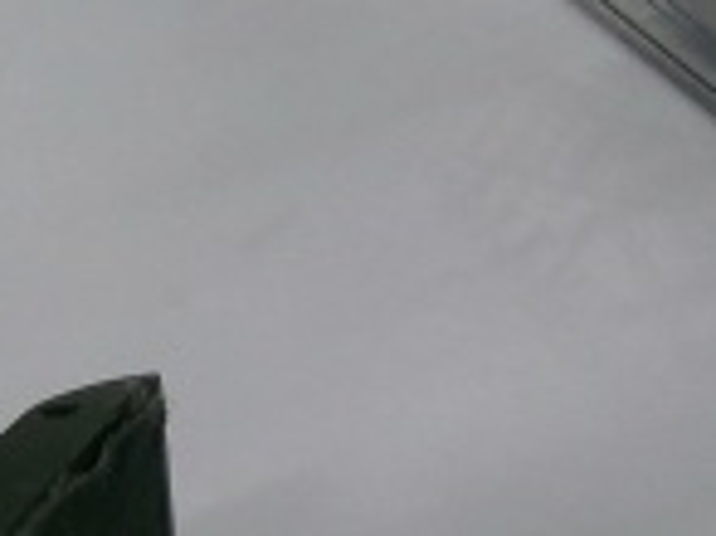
Question: I want the one farther from the camera, the spot at (x=51, y=440) or the spot at (x=343, y=333).
Answer: spot at (x=343, y=333)

Question: What's the distance from my viewpoint to the spot at (x=513, y=221) (cm)? Digits only.
Answer: 17.1

Question: From where this photo was taken, how far away is the spot at (x=26, y=221) (cm)? Digits only.
Answer: 18.7

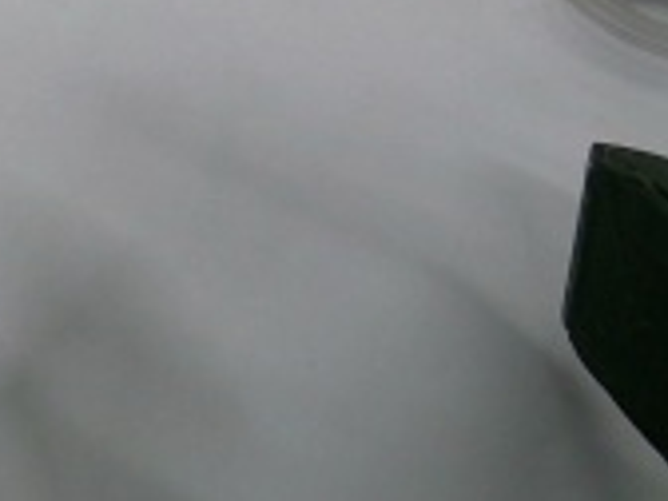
Question: What's the distance from my viewpoint to the spot at (x=280, y=276) (cm)? Digits only.
Answer: 11.7

Question: From where this photo was taken, how far away is the spot at (x=13, y=57) (cm)? Digits only.
Answer: 12.9

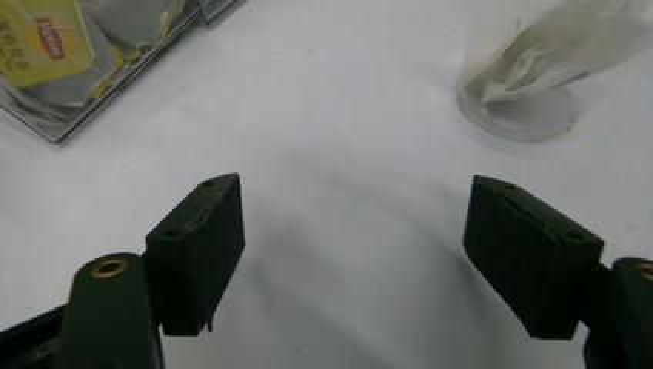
Question: What's the distance from my viewpoint to the spot at (x=250, y=345) (cm)? Digits only.
Answer: 9.8

Question: From where this photo was taken, how far away is the box @ (x=94, y=85) (cm)? Digits only.
Answer: 14.8

